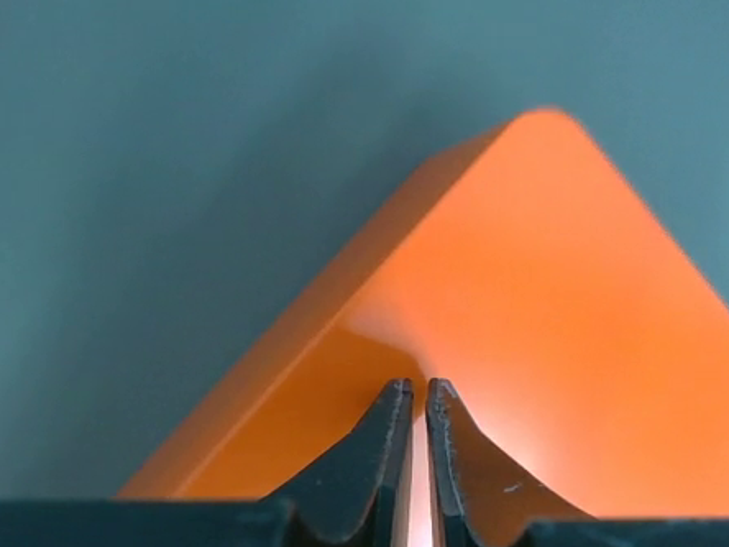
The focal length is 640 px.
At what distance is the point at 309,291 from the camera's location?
0.20 meters

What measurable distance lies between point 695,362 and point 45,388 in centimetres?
18.5

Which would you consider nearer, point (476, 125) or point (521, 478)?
point (521, 478)

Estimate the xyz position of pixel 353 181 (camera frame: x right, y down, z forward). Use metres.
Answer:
(-0.003, -0.030, 0.214)

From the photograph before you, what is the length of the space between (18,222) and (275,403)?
103 millimetres

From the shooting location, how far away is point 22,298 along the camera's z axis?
0.626ft

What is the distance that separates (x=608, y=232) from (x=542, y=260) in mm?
20

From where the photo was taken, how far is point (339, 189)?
0.21 metres

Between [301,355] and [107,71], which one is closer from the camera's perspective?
[301,355]

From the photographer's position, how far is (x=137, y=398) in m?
0.20

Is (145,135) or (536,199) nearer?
(536,199)

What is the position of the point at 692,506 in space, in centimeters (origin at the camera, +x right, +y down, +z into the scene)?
(9.1, 6.4, 16.7)

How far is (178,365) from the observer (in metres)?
0.20

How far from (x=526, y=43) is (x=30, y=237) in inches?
6.82

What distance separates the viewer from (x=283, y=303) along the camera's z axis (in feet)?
0.69

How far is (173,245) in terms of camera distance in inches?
7.91

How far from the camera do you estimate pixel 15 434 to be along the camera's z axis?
0.19 metres

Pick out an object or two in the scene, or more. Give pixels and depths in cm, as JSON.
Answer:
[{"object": "orange box", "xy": [603, 345], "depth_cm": 15.9}]
